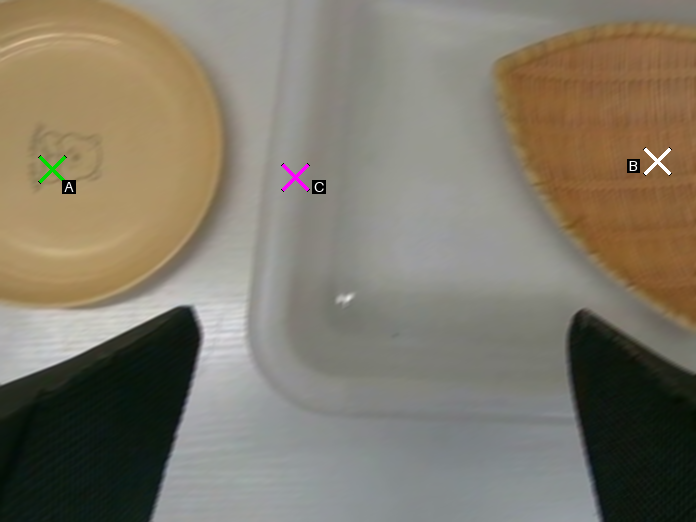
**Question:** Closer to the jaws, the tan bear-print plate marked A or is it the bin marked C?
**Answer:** bin

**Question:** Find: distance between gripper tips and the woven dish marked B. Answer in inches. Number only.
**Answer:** 13.4

